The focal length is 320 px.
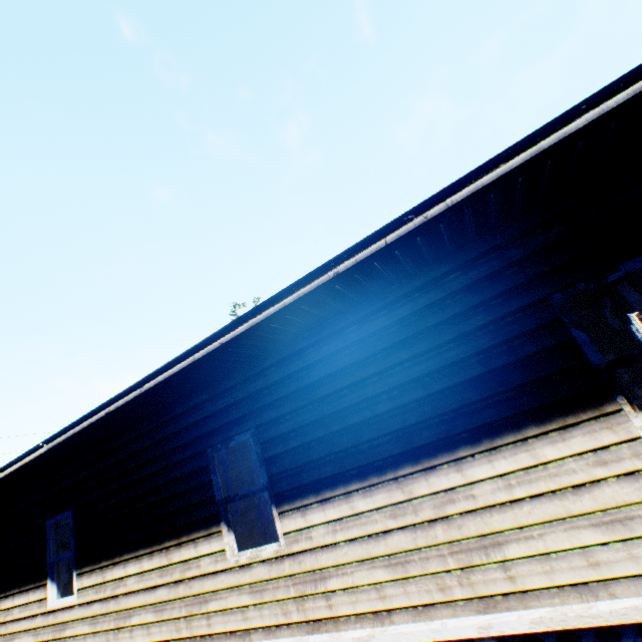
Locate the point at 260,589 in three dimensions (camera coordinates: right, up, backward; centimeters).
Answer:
(-80, -352, -421)

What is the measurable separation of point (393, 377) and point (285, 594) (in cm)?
307

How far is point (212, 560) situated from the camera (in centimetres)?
466

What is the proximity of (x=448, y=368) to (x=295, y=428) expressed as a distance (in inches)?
84.9

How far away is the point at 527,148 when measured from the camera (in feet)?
7.90

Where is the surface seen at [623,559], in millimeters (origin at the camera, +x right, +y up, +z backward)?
(2519, -1984, -2674)

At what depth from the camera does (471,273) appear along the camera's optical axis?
362 centimetres

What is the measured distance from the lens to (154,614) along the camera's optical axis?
16.4 ft

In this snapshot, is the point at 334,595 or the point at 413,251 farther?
the point at 334,595

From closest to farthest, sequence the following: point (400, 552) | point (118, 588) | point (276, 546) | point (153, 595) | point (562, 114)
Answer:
1. point (562, 114)
2. point (400, 552)
3. point (276, 546)
4. point (153, 595)
5. point (118, 588)

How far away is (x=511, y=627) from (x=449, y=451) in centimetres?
148

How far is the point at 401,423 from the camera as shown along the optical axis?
12.2ft

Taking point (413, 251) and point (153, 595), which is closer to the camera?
point (413, 251)

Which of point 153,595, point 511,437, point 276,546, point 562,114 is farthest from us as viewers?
point 153,595

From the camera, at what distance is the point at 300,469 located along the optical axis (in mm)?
4230

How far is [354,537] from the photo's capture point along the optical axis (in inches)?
148

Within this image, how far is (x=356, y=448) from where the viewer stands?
12.8 feet

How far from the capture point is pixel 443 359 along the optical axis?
361 centimetres

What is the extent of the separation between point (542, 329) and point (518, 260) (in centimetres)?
77

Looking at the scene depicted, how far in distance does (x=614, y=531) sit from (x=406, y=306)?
2.71 m

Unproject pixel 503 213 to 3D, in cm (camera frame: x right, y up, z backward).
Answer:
(189, 112, -332)

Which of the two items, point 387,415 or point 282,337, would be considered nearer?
point 387,415

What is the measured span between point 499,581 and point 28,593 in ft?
30.5
